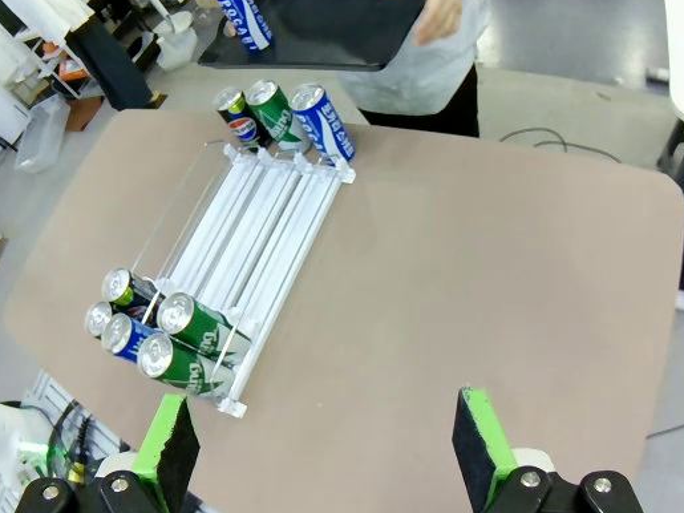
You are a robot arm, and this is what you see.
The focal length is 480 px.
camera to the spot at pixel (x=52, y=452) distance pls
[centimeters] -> Around 83.0 centimeters
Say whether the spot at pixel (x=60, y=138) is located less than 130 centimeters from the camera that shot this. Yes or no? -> No
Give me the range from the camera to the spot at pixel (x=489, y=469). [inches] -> Around 4.5 inches
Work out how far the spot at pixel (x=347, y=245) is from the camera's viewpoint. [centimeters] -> Around 65.2 centimeters
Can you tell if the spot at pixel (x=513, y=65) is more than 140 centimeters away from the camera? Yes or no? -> Yes
